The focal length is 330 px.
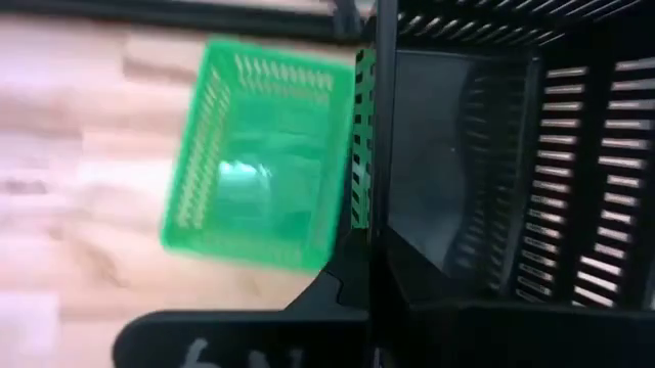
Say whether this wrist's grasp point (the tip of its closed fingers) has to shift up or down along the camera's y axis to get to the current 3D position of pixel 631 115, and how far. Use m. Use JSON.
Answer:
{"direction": "up", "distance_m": 0.059}

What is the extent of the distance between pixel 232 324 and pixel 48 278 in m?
0.318

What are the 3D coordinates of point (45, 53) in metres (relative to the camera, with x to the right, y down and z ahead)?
(-0.242, -0.113, 0.283)

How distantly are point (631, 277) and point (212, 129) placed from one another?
29.4 centimetres

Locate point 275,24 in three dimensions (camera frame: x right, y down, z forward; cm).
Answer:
(-4.5, -14.3, 29.3)

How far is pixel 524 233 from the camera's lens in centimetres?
25.9

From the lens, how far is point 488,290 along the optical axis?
0.263 meters

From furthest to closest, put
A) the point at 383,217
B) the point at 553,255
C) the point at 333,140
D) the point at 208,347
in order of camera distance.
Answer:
the point at 333,140
the point at 553,255
the point at 383,217
the point at 208,347

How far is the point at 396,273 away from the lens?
73mm

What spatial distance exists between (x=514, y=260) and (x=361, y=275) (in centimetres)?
24.1

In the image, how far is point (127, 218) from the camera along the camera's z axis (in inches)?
10.80

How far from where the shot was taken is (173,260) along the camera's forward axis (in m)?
0.274

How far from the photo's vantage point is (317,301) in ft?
0.198

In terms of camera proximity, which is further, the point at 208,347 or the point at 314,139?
the point at 314,139

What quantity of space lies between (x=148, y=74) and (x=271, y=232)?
176 mm

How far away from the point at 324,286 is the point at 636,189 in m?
0.212

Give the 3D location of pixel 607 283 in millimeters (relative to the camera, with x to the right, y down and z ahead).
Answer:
(167, 59, 196)

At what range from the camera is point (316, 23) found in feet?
0.949

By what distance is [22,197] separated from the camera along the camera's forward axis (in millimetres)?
268

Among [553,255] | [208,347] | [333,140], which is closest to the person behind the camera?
[208,347]

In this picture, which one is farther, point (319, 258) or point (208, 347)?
point (319, 258)

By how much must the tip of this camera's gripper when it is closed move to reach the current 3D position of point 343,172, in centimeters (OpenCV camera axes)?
(0.3, -2.9, 15.9)

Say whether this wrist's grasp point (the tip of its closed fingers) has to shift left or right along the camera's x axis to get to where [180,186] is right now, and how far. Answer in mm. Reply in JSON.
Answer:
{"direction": "left", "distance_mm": 117}

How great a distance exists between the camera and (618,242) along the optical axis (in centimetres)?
19.2

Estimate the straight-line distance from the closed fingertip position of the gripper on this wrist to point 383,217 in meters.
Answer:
0.024

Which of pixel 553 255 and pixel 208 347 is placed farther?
pixel 553 255

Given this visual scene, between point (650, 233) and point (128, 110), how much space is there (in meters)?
0.372
